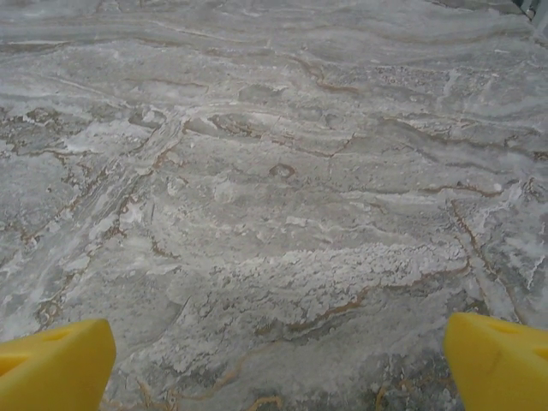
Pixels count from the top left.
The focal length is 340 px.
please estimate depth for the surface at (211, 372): around 5.3in
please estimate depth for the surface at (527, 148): around 8.0in
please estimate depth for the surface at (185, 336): around 5.6in
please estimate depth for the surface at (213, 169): around 7.8in
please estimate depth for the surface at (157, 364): around 5.3in
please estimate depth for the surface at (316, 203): around 7.2in
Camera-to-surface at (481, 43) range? around 10.6in
